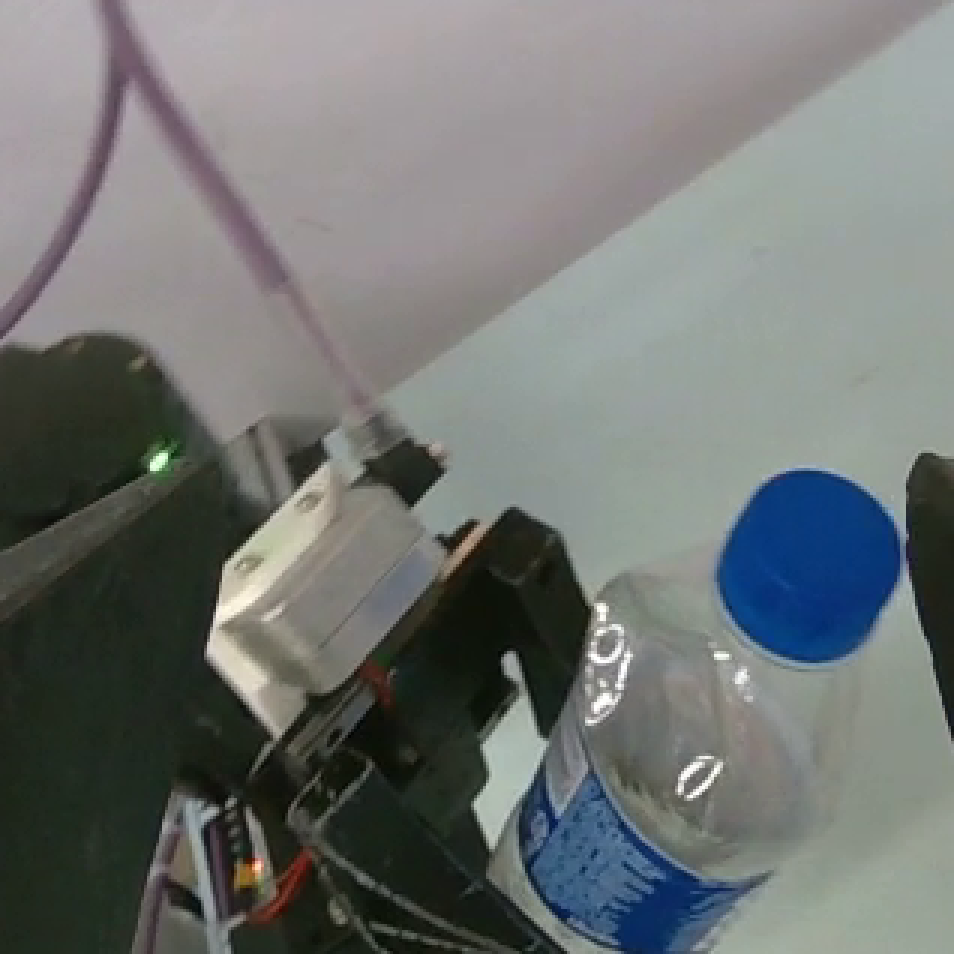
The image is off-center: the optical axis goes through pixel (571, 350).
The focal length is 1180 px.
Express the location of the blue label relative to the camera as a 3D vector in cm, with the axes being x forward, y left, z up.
(27.9, -1.0, -12.9)
